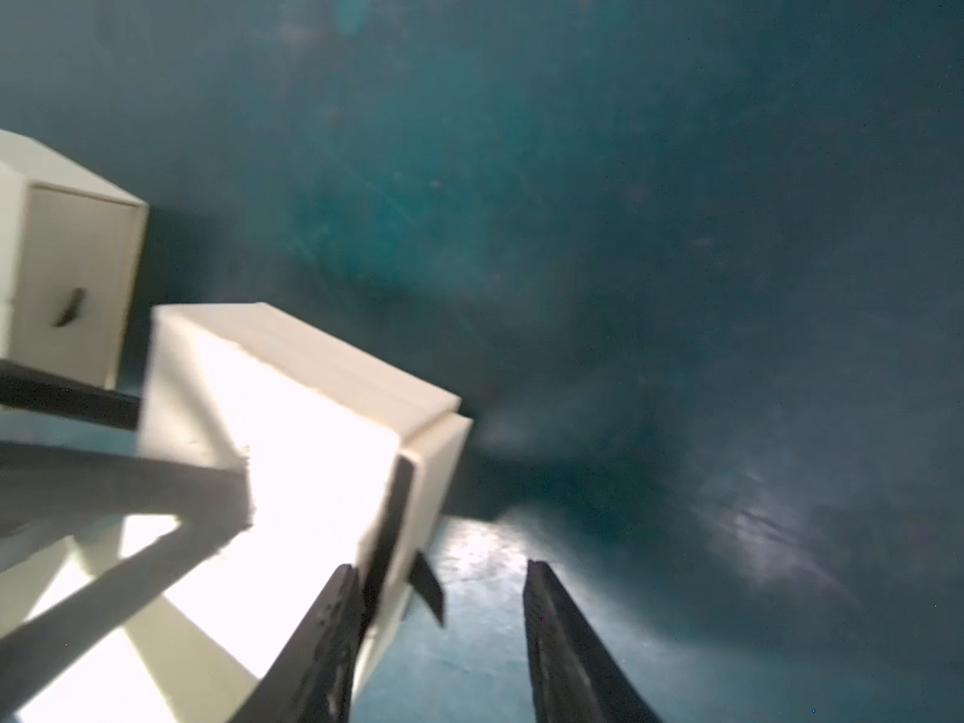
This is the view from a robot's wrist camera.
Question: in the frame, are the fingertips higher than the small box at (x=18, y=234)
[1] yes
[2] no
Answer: [2]

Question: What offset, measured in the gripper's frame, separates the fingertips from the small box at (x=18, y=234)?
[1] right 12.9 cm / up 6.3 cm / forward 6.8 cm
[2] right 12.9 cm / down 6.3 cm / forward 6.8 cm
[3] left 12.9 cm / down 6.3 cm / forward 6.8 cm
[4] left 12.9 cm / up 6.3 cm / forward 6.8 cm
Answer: [4]

